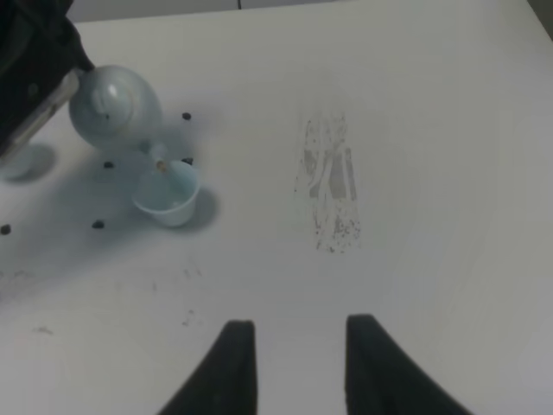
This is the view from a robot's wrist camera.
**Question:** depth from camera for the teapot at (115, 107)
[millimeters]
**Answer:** 390

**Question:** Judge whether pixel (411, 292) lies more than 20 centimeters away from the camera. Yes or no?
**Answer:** yes

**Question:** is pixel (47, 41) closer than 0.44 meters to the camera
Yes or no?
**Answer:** yes

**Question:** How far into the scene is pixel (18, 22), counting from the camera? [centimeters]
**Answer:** 32.2

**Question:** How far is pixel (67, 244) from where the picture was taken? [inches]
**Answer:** 18.1

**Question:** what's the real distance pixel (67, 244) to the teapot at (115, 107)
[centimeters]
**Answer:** 14.1

